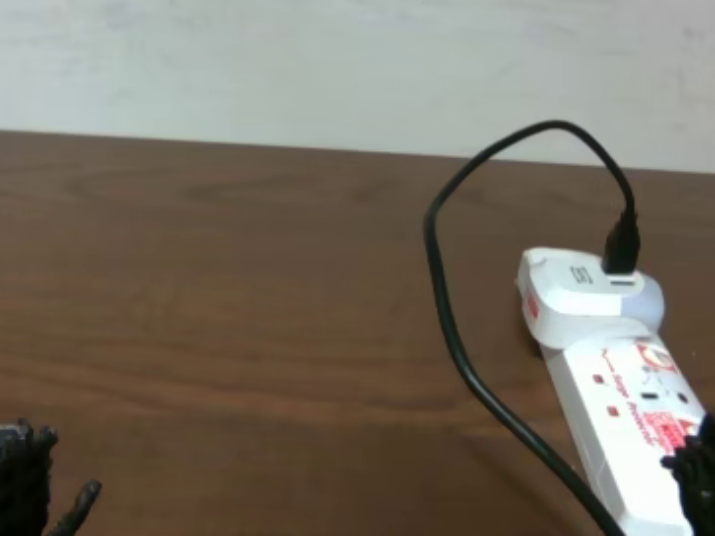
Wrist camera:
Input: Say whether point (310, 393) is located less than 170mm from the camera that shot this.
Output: no
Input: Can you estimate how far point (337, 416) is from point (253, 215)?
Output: 219mm
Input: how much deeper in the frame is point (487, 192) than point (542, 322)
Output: 206mm
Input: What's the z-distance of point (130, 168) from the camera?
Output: 559mm
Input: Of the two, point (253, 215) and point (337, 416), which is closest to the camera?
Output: point (337, 416)
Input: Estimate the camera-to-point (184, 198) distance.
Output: 518mm
